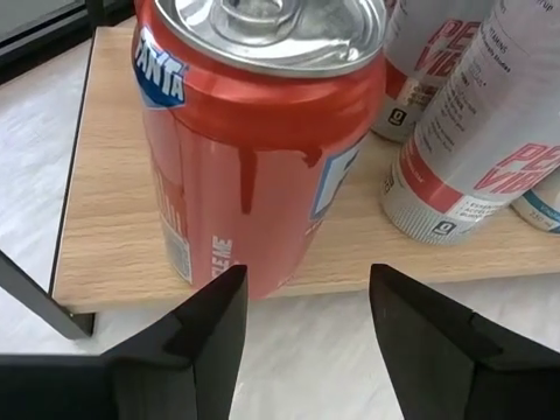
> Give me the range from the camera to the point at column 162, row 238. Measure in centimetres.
The point at column 162, row 238 sits about 17.6 cm away.
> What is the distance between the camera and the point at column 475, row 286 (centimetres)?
About 24.6 cm.
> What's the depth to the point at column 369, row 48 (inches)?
3.3 in.
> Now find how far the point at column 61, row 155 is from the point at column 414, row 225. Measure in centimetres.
The distance is about 22.3 cm.
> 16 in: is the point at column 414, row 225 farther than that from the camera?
Nope
